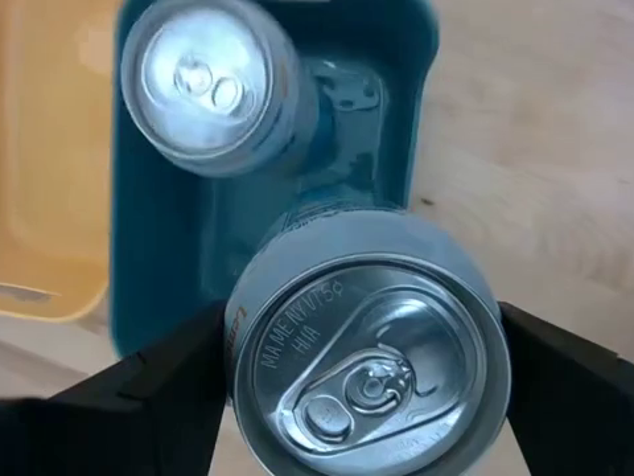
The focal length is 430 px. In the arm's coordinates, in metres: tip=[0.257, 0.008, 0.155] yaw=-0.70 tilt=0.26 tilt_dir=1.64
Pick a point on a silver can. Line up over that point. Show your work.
Silver can: pixel (369, 374)
Spot straight below the gripper: (363, 314)
Error right in the image ≈ 0.004 m
Error up in the image ≈ -0.003 m
Image right, in the arm's axes = (cos(yaw), sin(yaw)) = (cos(-0.70), sin(-0.70)) = (0.765, -0.644)
Image up, in the arm's axes = (-sin(yaw), cos(yaw)) = (0.644, 0.765)
Move = error right × image right + error up × image up = 0.004 × (0.765, -0.644) + (-0.003) × (0.644, 0.765) = (0.001, -0.005) m
New position = tip + move = (0.257, 0.008) + (0.001, -0.005) = (0.258, 0.003) m
Length of the move = √(0.001² + (-0.005)²) = 0.005 m
Already lined up (within 0.02 m)? 0.005 < 0.02, so yes
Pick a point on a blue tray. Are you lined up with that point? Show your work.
Blue tray: pixel (193, 222)
Spot straight below the gripper: (363, 314)
Error right in the image ≈ -0.110 m
Error up in the image ≈ 0.004 m
Image right, in the arm's axes = (cos(yaw), sin(yaw)) = (cos(-0.70), sin(-0.70)) = (0.765, -0.644)
Image up, in the arm's axes = (-sin(yaw), cos(yaw)) = (0.644, 0.765)
Move = error right × image right + error up × image up = -0.110 × (0.765, -0.644) + 0.004 × (0.644, 0.765) = (-0.082, 0.074) m
New position = tip + move = (0.257, 0.008) + (-0.082, 0.074) = (0.175, 0.082) m
Length of the move = √((-0.082)² + 0.074²) = 0.110 m
Lined up (within 0.02 m)? 0.110 ≥ 0.02, so no
